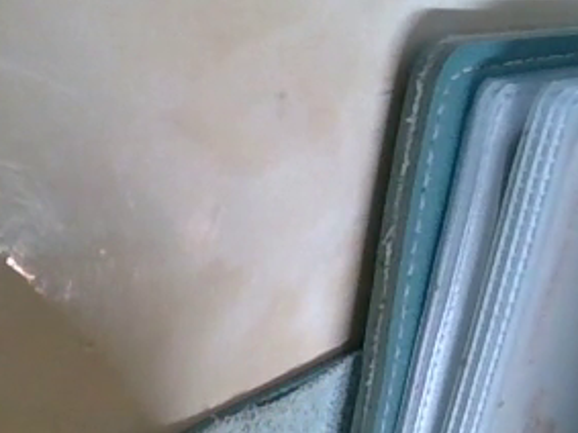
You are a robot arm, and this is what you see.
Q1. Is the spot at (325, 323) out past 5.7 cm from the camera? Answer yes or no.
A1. yes

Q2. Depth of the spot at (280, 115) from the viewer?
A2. The estimated depth of the spot at (280, 115) from the camera is 8.3 cm.

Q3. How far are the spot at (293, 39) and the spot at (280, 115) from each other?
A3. Between the spot at (293, 39) and the spot at (280, 115), the distance is 0.8 cm.

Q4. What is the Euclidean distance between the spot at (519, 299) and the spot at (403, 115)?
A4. Measured in 3D, the distance from the spot at (519, 299) to the spot at (403, 115) is 3.0 cm.

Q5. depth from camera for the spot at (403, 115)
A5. Measured from the camera, the spot at (403, 115) is 9.8 cm away.

